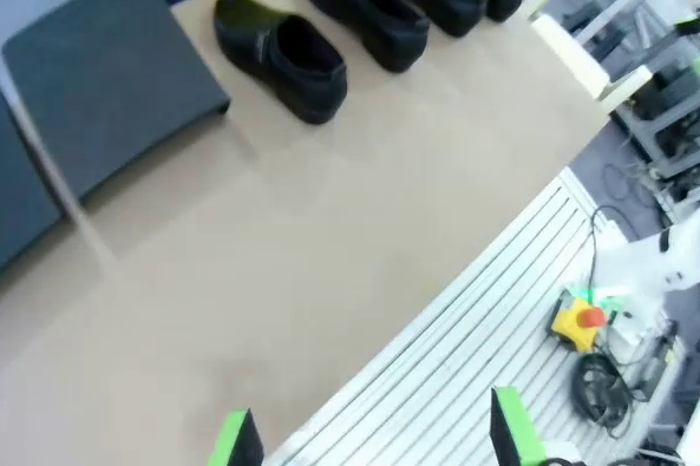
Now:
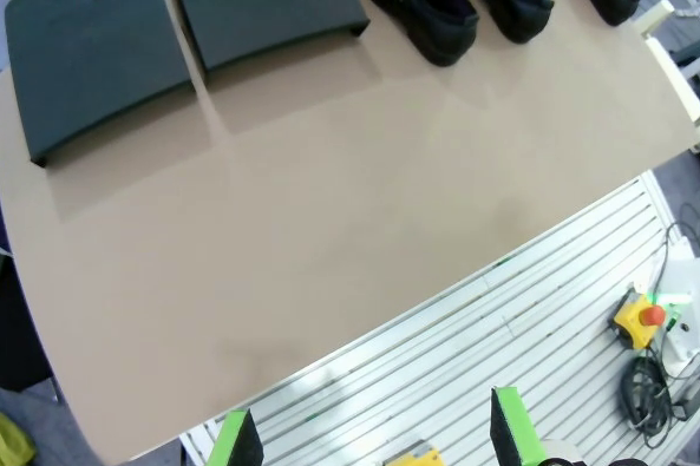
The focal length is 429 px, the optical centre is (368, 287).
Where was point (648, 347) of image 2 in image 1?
[593, 344]
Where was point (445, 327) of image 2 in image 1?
[381, 383]
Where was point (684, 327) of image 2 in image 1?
[626, 315]
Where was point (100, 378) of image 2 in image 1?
out of view
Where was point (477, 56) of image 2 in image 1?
[355, 100]
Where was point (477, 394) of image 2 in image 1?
[429, 438]
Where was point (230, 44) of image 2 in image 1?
[93, 164]
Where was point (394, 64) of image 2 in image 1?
[269, 134]
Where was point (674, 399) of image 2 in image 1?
[631, 384]
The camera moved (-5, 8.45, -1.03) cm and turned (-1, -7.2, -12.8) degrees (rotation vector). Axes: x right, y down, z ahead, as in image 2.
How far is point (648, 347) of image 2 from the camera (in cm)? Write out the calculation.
Same point in image 1: (593, 344)
Lens distortion: too large to triangulate
Depth ≈ 71.2 cm
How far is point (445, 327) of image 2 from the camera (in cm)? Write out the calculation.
Same point in image 1: (381, 383)
Lens distortion: small
Without the rotation = (381, 383) rotated by (1, 7.2, 12.8) degrees = (414, 383)
Parallax in y = 383 - 327 = 56 px
Pixels from centre = 383 - 287 = 96 px
Depth = (focal length · move down - pixels from centre · move ahead) / parallax = (429 · 8.45 - 96 · (-1.03)) / 56 = (3625.05 - (-98.88)) / 56 = 3723.93 / 56 = 66.5 cm
